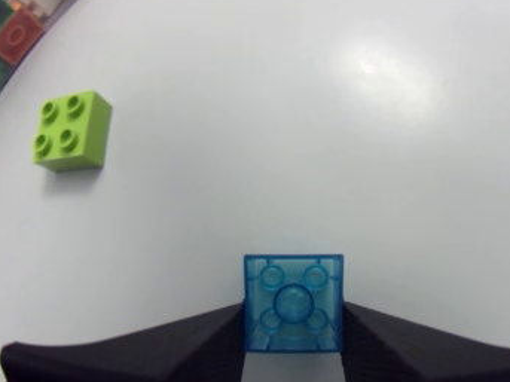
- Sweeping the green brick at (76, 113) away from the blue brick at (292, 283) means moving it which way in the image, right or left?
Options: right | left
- left
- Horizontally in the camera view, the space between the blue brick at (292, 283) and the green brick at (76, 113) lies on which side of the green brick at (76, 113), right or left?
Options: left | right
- right
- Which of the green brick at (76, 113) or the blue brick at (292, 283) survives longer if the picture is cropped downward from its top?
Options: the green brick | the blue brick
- the blue brick
